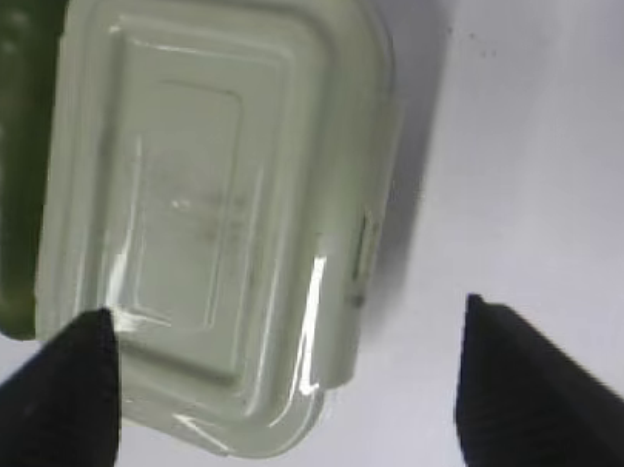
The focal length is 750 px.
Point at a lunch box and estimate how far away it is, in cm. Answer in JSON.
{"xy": [211, 191], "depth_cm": 21.7}
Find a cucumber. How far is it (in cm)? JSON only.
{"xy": [23, 91], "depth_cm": 25.9}
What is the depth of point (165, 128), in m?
0.22
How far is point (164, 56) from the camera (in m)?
0.22
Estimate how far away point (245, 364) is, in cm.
21.9
